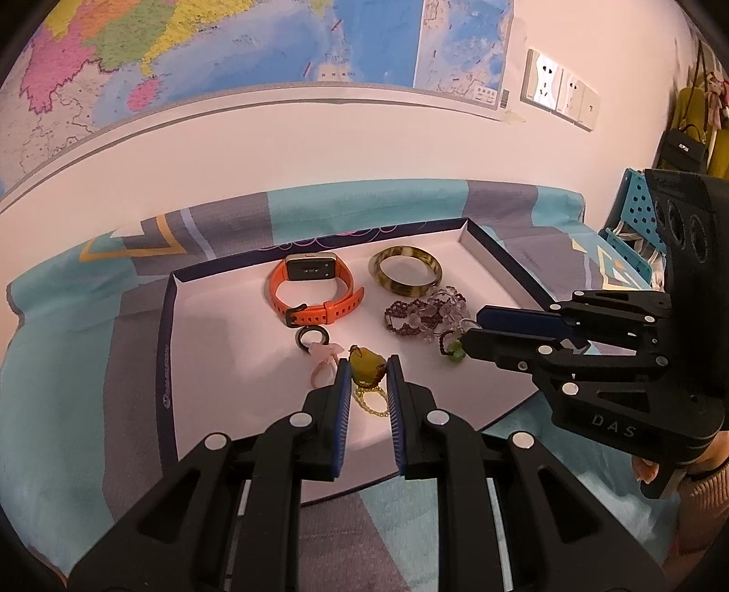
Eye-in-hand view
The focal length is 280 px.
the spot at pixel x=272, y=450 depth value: 2.5 in
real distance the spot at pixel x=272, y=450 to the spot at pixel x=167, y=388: 4.5 in
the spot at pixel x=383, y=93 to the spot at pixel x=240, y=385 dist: 11.7 in
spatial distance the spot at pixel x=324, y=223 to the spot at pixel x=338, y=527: 10.8 in
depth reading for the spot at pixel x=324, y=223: 11.7 in
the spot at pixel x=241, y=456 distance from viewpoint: 2.6 in
